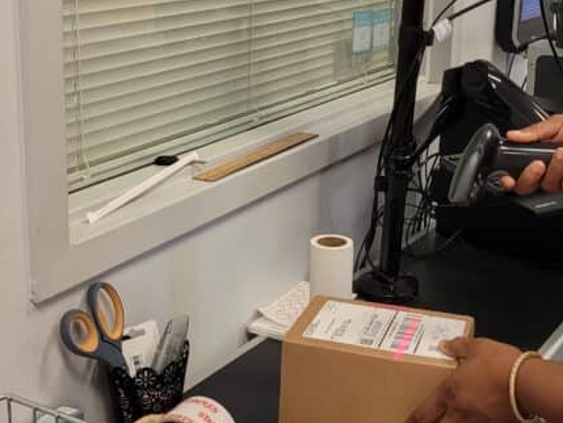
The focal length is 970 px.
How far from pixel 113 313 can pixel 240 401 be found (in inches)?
8.8

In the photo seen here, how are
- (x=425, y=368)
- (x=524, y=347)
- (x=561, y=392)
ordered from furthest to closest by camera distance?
(x=524, y=347) > (x=425, y=368) > (x=561, y=392)

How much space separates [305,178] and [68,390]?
552mm

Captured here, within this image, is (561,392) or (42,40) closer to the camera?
(561,392)

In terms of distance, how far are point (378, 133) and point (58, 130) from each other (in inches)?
30.8

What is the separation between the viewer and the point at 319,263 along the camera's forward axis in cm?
148

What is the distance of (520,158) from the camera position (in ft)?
4.40

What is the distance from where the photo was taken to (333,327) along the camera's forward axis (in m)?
1.15

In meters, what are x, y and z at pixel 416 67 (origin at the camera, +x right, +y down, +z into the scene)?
(0.21, -0.23, 1.52)

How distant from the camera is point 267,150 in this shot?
1.55 metres

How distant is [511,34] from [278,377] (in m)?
1.14

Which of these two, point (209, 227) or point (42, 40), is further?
point (209, 227)

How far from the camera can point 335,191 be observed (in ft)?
5.68

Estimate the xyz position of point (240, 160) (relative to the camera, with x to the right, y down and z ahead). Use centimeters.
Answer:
(-6, -8, 149)

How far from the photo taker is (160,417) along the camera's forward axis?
3.74 feet

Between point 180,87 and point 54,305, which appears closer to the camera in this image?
point 54,305

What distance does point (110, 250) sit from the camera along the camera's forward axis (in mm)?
1239

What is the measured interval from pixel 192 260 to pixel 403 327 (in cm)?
38

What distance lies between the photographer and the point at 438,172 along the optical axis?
1729 mm

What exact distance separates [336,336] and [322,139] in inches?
22.5

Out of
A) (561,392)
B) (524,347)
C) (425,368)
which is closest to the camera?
(561,392)

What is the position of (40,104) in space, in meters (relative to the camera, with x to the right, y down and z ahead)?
(-0.26, -0.12, 1.11)

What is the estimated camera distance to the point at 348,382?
1.10 m
